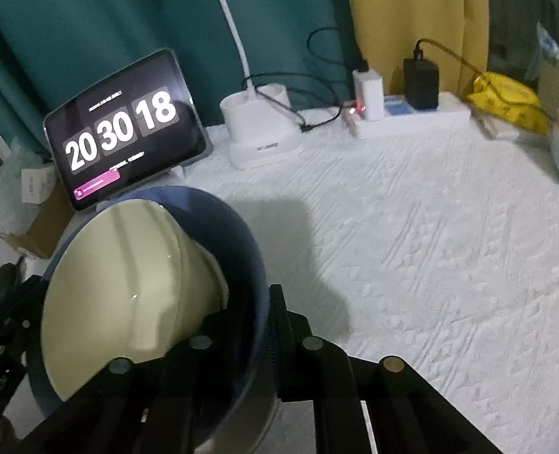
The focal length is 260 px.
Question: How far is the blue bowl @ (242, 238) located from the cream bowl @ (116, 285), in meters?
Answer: I get 0.100 m.

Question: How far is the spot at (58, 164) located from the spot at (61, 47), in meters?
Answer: I get 0.210 m.

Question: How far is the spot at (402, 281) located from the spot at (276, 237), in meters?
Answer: I get 0.122 m.

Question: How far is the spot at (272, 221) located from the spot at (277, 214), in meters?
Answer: I get 0.009 m.

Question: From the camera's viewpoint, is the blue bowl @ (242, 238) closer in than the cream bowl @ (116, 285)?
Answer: Yes

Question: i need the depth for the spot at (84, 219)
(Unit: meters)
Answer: 0.343 m, roughly.

